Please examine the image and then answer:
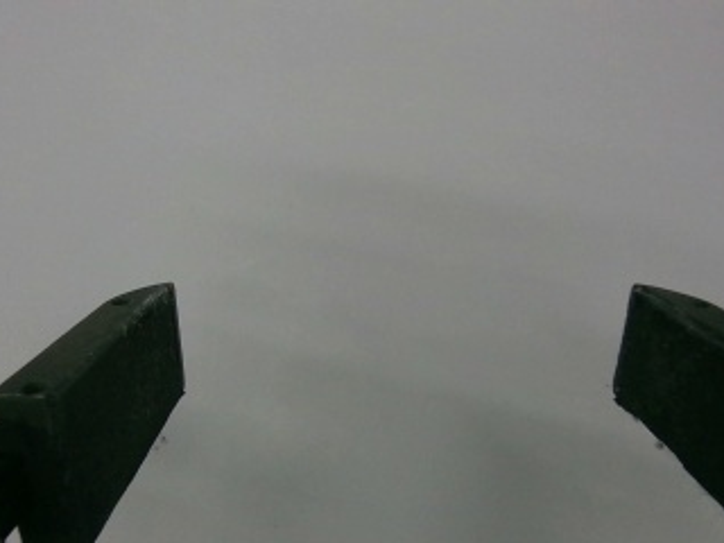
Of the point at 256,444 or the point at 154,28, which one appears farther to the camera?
the point at 154,28

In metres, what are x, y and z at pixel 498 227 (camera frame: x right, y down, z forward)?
(0.043, -0.014, 0.155)

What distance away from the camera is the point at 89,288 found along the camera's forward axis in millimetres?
136

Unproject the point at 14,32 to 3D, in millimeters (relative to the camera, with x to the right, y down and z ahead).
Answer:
(-144, -99, 200)

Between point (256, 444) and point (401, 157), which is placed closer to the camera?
point (256, 444)

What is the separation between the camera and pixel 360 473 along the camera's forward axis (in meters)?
0.114

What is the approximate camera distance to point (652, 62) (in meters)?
0.208

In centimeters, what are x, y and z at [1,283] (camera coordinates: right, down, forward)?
(-10.2, 0.4, 13.6)

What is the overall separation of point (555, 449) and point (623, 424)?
2.0 cm

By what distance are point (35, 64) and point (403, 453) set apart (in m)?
0.200

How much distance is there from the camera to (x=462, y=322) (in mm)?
137

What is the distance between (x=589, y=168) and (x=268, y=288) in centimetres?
11.8

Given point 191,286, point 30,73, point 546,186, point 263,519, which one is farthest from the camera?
point 30,73

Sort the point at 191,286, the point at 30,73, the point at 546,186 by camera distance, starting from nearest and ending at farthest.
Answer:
the point at 191,286 → the point at 546,186 → the point at 30,73

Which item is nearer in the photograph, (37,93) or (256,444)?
(256,444)

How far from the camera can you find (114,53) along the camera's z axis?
0.195 metres

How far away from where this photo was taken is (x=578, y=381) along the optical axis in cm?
12.9

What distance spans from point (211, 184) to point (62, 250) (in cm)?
4.8

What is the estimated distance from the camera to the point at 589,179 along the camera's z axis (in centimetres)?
16.9

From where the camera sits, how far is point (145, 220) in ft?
0.494

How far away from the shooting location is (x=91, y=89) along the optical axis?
18.3 cm

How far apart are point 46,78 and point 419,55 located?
0.147m

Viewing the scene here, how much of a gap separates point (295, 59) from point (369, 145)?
0.057 metres
